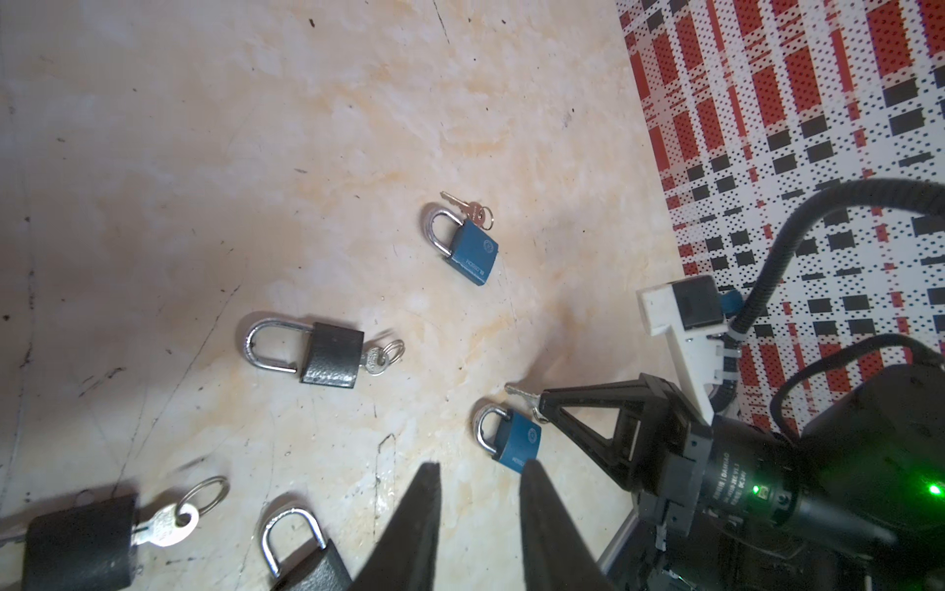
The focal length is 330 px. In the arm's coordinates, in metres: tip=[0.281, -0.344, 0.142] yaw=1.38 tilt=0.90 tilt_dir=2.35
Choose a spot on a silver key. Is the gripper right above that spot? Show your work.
Silver key: pixel (159, 530)
Spot straight below the gripper: (347, 430)
Gap right in the image ≈ -0.077 m
Gap up in the image ≈ -0.031 m
Image right, in the arm's axes = (cos(yaw), sin(yaw)) = (cos(1.38), sin(1.38)) = (0.190, 0.982)
Image up, in the arm's axes = (-sin(yaw), cos(yaw)) = (-0.982, 0.190)
Move = gap right × image right + gap up × image up = -0.077 × (0.190, 0.982) + (-0.031) × (-0.982, 0.190) = (0.016, -0.082) m
Goal = tip + move = (0.281, -0.344) + (0.016, -0.082) = (0.297, -0.426) m
Distance to move = √(0.016² + (-0.082)²) = 0.084 m
Lined up (within 0.02 m)? 0.084 ≥ 0.02, so no
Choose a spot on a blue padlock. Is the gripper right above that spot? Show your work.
Blue padlock: pixel (470, 253)
Spot straight below the gripper: (347, 430)
Gap right in the image ≈ 0.075 m
Gap up in the image ≈ 0.113 m
Image right, in the arm's axes = (cos(yaw), sin(yaw)) = (cos(1.38), sin(1.38)) = (0.190, 0.982)
Image up, in the arm's axes = (-sin(yaw), cos(yaw)) = (-0.982, 0.190)
Move = gap right × image right + gap up × image up = 0.075 × (0.190, 0.982) + 0.113 × (-0.982, 0.190) = (-0.097, 0.095) m
Goal = tip + move = (0.281, -0.344) + (-0.097, 0.095) = (0.184, -0.249) m
Distance to move = √((-0.097)² + 0.095²) = 0.136 m
Lined up (within 0.02 m)? 0.136 ≥ 0.02, so no
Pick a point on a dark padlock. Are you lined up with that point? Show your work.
Dark padlock: pixel (96, 548)
Spot straight below the gripper: (347, 430)
Gap right in the image ≈ -0.094 m
Gap up in the image ≈ -0.031 m
Image right, in the arm's axes = (cos(yaw), sin(yaw)) = (cos(1.38), sin(1.38)) = (0.190, 0.982)
Image up, in the arm's axes = (-sin(yaw), cos(yaw)) = (-0.982, 0.190)
Move = gap right × image right + gap up × image up = -0.094 × (0.190, 0.982) + (-0.031) × (-0.982, 0.190) = (0.013, -0.098) m
Goal = tip + move = (0.281, -0.344) + (0.013, -0.098) = (0.294, -0.442) m
Distance to move = √(0.013² + (-0.098)²) = 0.099 m
Lined up (within 0.02 m)? 0.099 ≥ 0.02, so no
